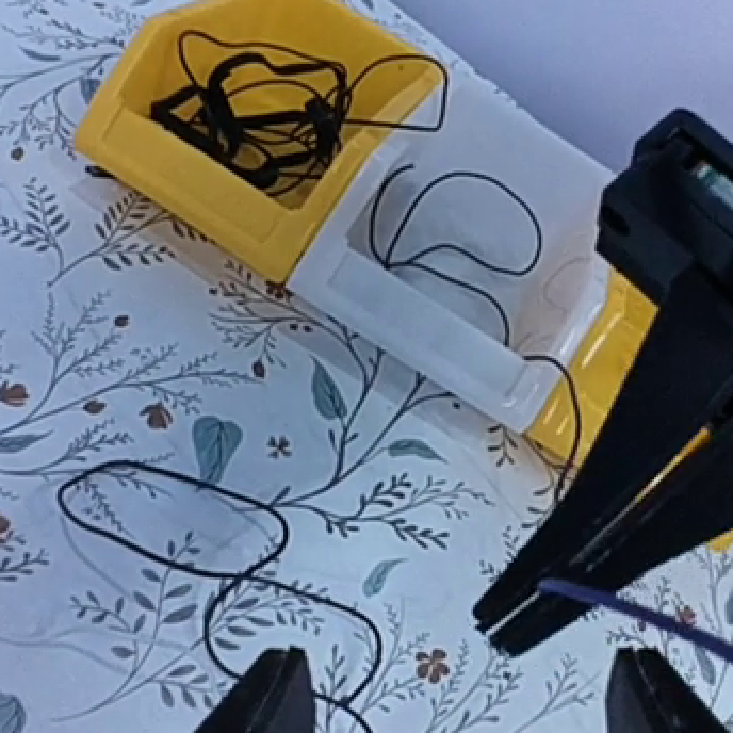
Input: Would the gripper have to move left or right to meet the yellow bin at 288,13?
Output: My answer: left.
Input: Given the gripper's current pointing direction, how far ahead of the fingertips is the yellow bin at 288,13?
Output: Still 36.4 centimeters.
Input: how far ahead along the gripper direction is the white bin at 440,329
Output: 21.1 centimeters from the fingertips.
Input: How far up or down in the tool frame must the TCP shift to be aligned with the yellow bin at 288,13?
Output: Go 7.7 centimeters up.
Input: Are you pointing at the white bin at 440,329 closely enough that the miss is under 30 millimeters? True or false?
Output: False.
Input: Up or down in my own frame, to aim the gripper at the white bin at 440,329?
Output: Shift down.
